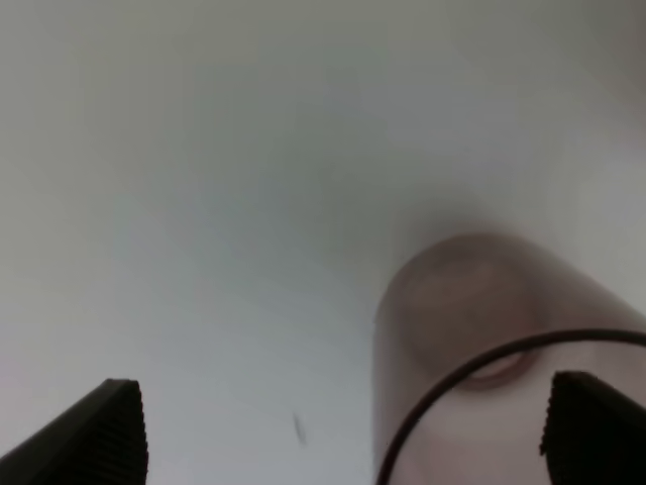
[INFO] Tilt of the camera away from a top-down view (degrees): 12
